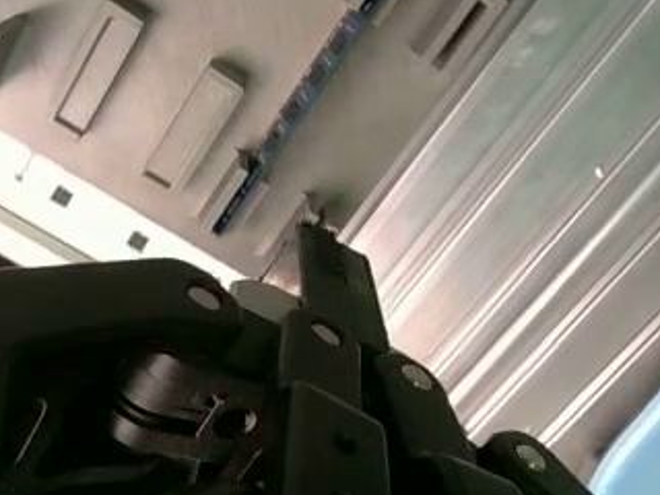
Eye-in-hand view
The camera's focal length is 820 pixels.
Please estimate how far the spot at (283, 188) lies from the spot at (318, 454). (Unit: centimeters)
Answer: 28.2 centimeters.
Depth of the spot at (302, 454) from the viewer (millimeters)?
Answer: 92 millimeters.
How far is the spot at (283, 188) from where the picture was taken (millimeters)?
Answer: 370 millimeters.
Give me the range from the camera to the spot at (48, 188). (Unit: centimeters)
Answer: 36.6 centimeters.
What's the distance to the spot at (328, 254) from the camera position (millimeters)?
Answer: 163 millimeters.
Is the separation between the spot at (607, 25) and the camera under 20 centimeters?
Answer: No.
